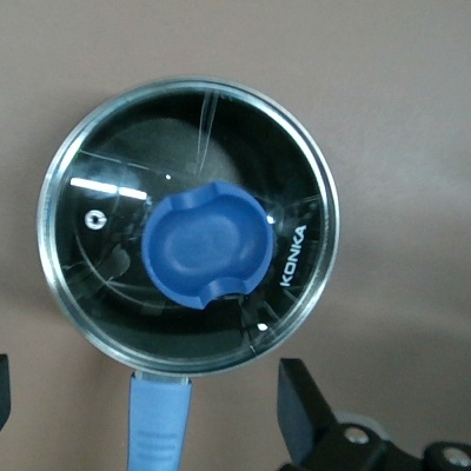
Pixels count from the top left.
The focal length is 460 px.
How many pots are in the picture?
There is one pot.

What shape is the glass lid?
Round, like a circle.

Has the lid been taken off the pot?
No, the lid is still on the pot.

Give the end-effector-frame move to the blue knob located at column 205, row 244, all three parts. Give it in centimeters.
2.5 to the right, 4.2 up and 5.3 forward

